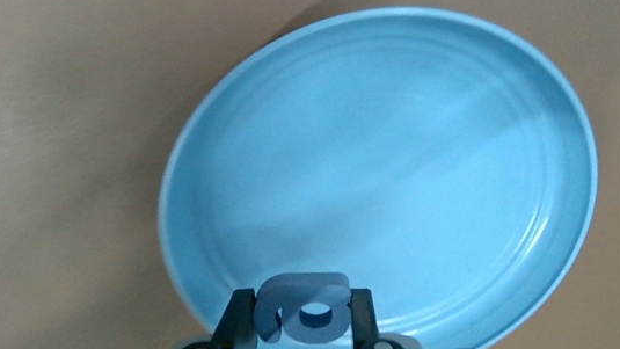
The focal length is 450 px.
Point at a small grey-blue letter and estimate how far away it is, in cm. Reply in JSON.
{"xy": [306, 312], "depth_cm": 14.8}
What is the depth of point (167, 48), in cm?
18.5
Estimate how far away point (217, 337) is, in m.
0.125
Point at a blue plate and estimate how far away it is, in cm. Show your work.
Pixel: (423, 158)
Edge pixels: (173, 149), (593, 207)
Size in the image = √((593 − 173)² + (207 − 149)²) = 424 px
Real size ≈ 18.8 cm
Depth = focal length × real size ÷ size in the image = 450 × 18.8 ÷ 424 = 20.0 cm
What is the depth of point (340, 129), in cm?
20.3
